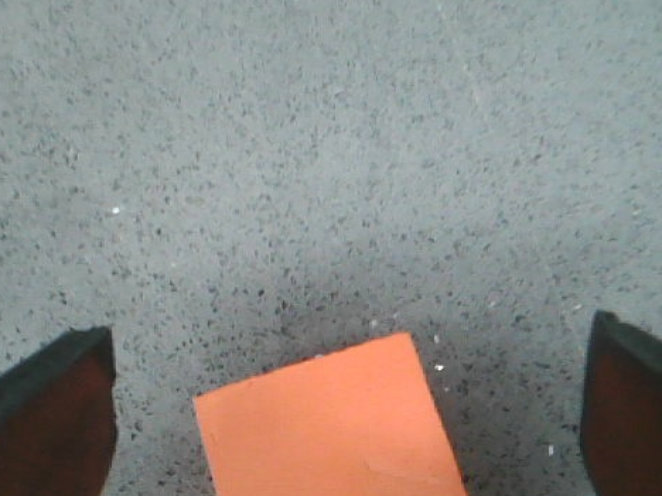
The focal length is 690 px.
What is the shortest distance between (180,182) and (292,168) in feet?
0.146

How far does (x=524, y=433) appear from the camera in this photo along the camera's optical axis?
0.791ft

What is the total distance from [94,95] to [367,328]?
151mm

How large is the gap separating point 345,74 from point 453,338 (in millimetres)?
126

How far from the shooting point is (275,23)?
1.030 feet

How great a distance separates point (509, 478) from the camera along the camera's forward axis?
0.235 m

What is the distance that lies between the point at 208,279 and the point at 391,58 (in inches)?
5.15

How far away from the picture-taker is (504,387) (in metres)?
0.247

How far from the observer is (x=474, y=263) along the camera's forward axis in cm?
26.7

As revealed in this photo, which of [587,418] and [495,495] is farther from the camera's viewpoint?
[495,495]

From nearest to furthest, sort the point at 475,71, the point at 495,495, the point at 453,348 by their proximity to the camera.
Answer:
1. the point at 495,495
2. the point at 453,348
3. the point at 475,71

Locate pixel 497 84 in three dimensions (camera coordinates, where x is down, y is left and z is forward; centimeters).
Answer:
(-7.3, -7.4, 30.5)

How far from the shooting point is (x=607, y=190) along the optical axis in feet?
0.932

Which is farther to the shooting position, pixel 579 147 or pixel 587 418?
pixel 579 147

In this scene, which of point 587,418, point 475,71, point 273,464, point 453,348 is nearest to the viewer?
point 587,418

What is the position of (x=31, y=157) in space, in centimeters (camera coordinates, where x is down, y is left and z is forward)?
(-3.6, 11.8, 27.7)

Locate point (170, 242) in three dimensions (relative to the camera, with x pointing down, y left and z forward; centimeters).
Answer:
(-0.2, 6.1, 26.4)

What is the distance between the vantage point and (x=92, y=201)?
0.886 ft

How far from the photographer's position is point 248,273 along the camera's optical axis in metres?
0.261

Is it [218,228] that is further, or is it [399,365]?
[218,228]

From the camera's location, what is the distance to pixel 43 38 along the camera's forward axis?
0.303 metres

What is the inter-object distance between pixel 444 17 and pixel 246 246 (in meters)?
0.148

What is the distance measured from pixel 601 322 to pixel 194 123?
219mm
